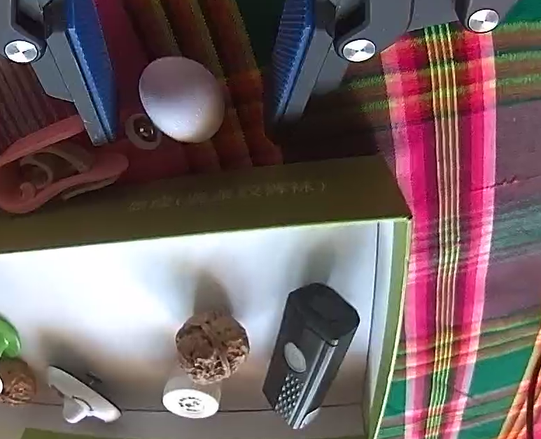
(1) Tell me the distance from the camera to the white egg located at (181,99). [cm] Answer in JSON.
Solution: {"result_cm": 10}
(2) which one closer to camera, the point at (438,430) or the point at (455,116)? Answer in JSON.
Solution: {"result": "point at (455,116)"}
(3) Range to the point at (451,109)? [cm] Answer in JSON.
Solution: {"result_cm": 13}
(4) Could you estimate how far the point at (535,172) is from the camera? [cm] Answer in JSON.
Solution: {"result_cm": 14}
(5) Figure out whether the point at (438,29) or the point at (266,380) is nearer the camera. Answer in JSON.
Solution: {"result": "point at (438,29)"}
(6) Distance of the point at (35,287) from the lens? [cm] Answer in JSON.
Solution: {"result_cm": 17}
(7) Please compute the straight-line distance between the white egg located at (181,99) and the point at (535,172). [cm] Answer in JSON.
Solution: {"result_cm": 13}
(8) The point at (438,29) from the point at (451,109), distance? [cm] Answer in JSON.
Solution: {"result_cm": 3}
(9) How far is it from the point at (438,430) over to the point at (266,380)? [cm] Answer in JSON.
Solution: {"result_cm": 14}
